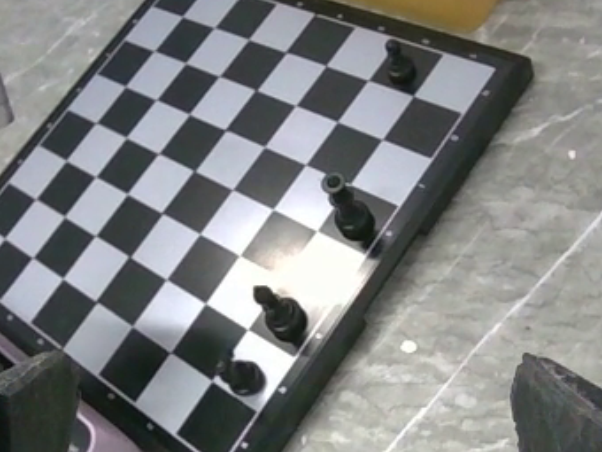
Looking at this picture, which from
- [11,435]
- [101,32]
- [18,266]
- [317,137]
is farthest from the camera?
[101,32]

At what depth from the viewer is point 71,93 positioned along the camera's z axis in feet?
1.771

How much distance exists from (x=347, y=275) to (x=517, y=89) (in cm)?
14.0

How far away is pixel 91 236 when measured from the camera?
18.27 inches

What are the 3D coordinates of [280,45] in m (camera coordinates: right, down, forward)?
(-0.012, -0.112, 0.488)

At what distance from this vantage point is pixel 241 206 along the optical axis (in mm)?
434

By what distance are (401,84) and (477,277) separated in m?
0.124

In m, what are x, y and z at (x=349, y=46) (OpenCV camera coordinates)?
(0.029, -0.106, 0.467)

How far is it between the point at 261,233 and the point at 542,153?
15.5 cm

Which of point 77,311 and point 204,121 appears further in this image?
point 204,121

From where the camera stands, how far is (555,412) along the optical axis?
120 millimetres

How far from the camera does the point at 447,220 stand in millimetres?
402

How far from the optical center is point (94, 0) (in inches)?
24.05

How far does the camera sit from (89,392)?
16.07 inches

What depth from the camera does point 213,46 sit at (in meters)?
0.510

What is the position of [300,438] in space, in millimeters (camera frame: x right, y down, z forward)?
(0, 104, 370)

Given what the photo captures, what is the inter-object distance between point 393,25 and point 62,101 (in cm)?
23.4

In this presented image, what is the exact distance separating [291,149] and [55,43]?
10.25 inches

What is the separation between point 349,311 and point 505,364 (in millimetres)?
79

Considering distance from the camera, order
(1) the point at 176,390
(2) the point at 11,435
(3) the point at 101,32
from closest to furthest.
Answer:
(2) the point at 11,435 < (1) the point at 176,390 < (3) the point at 101,32

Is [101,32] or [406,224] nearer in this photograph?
[406,224]

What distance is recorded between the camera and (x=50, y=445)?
0.136 m

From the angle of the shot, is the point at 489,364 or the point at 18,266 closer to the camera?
the point at 489,364
